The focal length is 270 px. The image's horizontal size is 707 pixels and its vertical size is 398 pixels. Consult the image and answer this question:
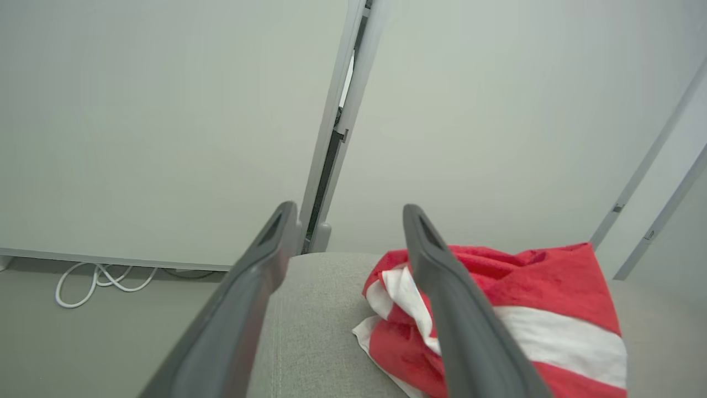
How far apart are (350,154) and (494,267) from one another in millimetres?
476

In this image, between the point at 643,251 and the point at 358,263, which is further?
the point at 643,251

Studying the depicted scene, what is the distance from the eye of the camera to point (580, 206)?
3.172ft

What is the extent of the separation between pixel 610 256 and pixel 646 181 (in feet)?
1.026

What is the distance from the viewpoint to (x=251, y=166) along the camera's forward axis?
24.47 inches

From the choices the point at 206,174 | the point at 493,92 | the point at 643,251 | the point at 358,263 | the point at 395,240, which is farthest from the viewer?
the point at 643,251

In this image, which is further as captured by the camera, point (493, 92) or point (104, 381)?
point (493, 92)

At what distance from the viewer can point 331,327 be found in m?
0.299

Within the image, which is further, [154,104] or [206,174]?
[206,174]

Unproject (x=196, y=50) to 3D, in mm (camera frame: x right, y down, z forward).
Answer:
(-293, -276, 499)

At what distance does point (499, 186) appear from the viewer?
0.829 meters

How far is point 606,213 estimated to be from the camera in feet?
3.374

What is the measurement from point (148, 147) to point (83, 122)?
0.119 m

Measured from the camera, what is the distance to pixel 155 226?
2.050 feet

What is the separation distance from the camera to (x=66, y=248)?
59.3 cm

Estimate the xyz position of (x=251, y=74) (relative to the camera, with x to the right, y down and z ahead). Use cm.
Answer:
(-20.2, -24.6, 54.1)

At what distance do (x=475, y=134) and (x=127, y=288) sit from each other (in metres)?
0.983

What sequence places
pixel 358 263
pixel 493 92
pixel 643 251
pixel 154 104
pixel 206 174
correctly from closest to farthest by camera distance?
pixel 358 263
pixel 154 104
pixel 206 174
pixel 493 92
pixel 643 251

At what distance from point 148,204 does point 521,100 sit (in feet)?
3.156

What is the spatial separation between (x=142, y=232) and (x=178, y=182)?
6.29 inches

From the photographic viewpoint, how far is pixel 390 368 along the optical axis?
237mm

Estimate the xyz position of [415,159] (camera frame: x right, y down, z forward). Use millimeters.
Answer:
(169, -100, 718)

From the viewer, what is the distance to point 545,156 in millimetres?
820
